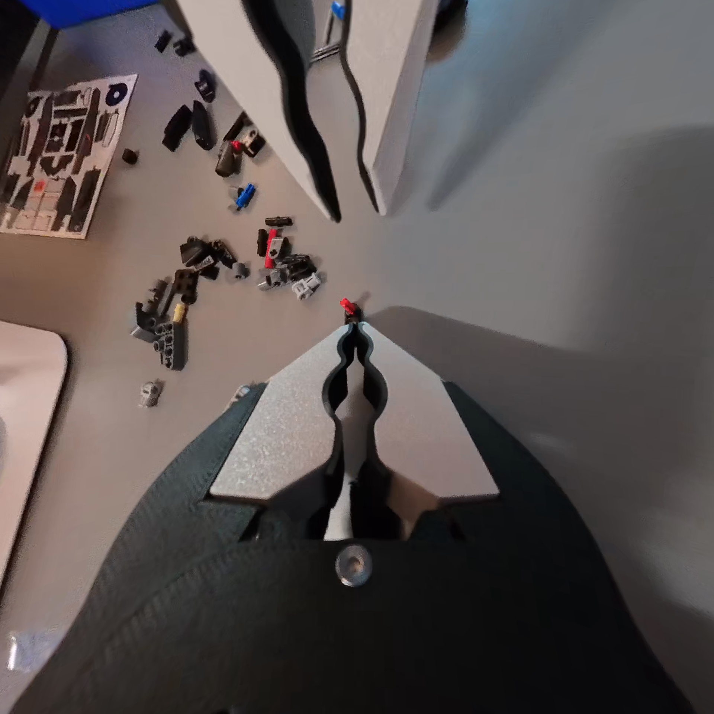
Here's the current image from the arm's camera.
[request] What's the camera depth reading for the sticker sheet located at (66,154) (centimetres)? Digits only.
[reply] 27.2
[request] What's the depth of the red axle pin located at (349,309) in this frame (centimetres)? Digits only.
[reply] 15.5
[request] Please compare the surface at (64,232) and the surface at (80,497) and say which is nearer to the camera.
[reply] surface at (80,497)
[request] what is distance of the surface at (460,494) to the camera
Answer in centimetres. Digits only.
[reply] 6.4
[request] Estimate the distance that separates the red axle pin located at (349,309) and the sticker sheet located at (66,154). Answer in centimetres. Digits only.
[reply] 32.7
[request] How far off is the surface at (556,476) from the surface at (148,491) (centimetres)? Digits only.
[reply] 13.9
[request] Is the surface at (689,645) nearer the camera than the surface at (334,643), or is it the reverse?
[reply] surface at (334,643)
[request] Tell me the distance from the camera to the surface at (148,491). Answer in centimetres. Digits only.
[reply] 6.4
